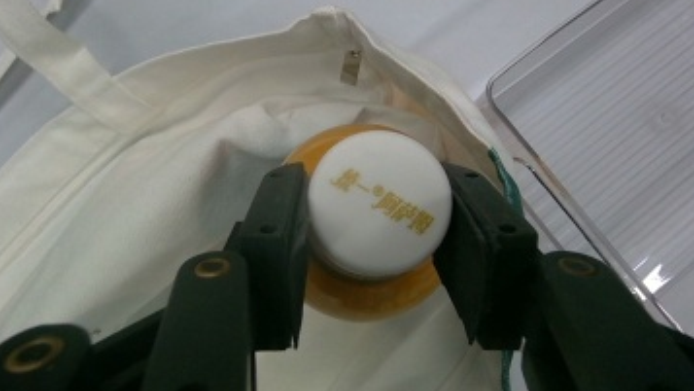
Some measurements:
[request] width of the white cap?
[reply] approx. 0.030 metres
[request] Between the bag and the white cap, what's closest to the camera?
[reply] the white cap
